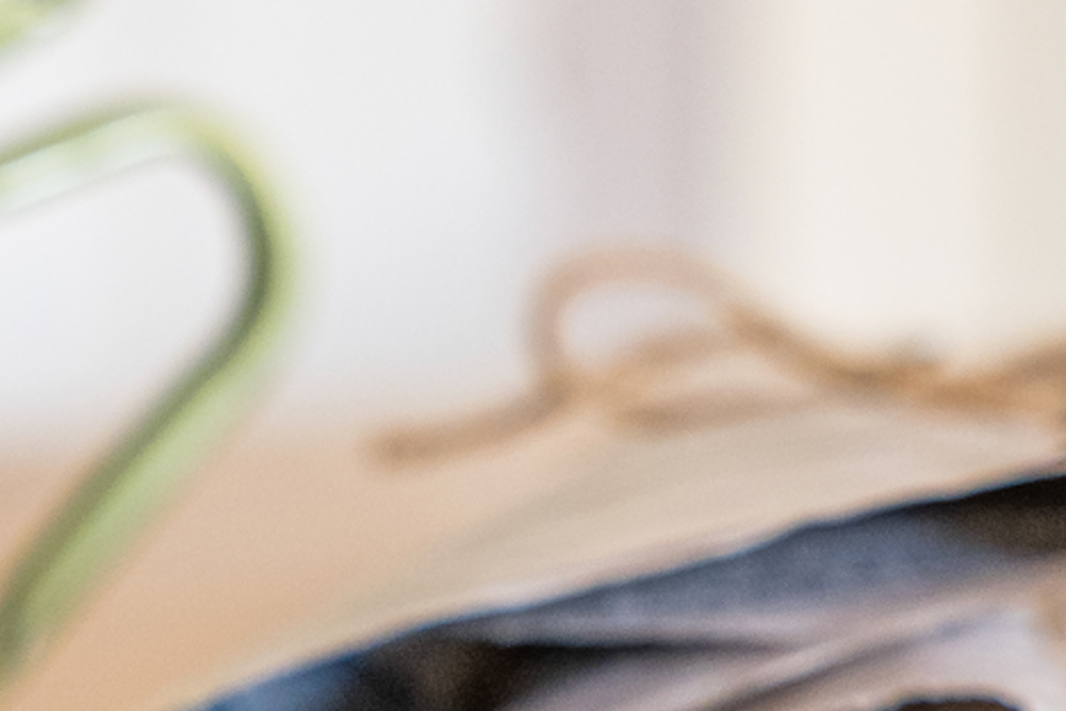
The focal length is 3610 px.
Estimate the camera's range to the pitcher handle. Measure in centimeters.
38.2

